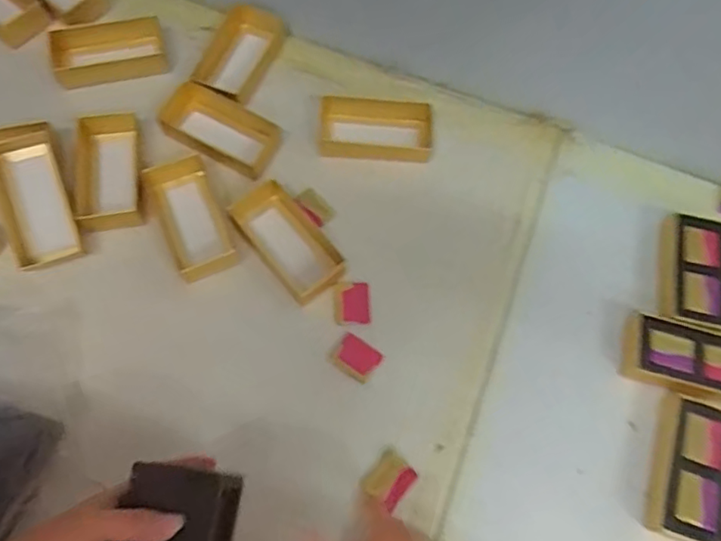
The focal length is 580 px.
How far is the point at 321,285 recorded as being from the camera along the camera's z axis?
20.71 inches

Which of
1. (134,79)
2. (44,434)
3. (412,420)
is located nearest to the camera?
(44,434)

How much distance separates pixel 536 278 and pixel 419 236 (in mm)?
121

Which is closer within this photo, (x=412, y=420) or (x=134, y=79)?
(x=412, y=420)

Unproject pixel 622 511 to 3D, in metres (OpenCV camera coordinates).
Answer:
(0.222, 0.204, 0.490)

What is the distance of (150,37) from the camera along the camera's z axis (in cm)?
63.3

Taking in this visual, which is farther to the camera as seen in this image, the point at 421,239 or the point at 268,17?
the point at 268,17

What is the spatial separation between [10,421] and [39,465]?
4.2 cm

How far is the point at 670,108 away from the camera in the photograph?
611 mm

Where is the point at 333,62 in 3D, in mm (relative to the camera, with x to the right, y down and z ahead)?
(-29, -226, 628)

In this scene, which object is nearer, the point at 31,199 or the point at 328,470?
the point at 328,470

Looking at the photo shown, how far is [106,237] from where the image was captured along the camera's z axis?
0.558 m

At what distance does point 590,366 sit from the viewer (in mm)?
534

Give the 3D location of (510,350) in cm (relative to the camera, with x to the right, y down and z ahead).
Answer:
(14.1, 7.6, 54.3)

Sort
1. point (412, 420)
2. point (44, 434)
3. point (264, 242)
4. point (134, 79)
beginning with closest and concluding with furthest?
point (44, 434)
point (412, 420)
point (264, 242)
point (134, 79)

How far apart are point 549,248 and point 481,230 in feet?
0.225

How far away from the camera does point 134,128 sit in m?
0.598

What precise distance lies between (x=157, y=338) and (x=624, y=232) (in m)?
0.460

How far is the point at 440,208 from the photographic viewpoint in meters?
0.598

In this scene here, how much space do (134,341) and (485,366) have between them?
0.322 meters

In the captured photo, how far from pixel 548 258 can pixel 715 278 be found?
0.153 meters

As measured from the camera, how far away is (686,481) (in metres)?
0.471

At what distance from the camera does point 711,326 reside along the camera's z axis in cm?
52.8
